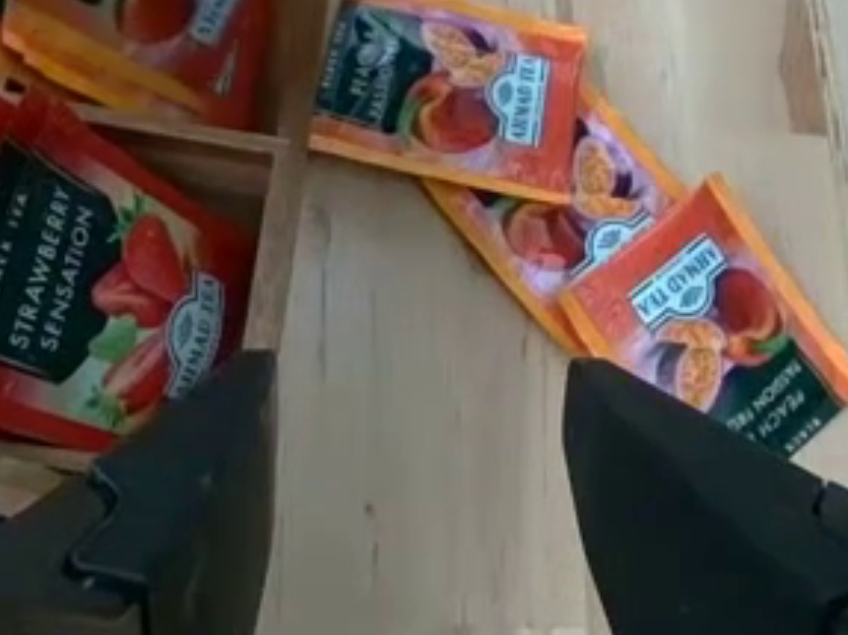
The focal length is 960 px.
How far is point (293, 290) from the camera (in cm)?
26.4
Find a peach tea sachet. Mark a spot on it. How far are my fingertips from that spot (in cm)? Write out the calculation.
Where the fingertips would meet: pixel (444, 406), depth: about 11.0 cm
Peach tea sachet: pixel (686, 308), depth: about 26.6 cm
Forward = object depth - fingertip depth = 26.6 - 11.0 = 15.6 cm
Right of the fingertips: about 8.2 cm
Down from the fingertips: about 0.0 cm
Total distance = sqrt(forward^2 + right^2 + down^2) = sqrt(15.6^2 + 8.2^2 + 0.0^2) = 17.6 cm
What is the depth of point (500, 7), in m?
0.301
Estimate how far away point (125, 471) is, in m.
0.074
